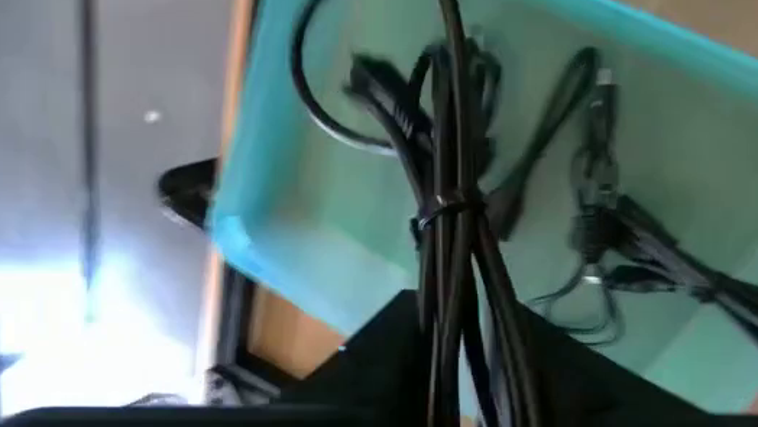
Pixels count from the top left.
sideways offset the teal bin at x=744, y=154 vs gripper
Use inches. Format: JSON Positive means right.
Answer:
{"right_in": 5.6}
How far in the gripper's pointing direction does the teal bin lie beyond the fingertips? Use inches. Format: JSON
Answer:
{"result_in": 4.6}
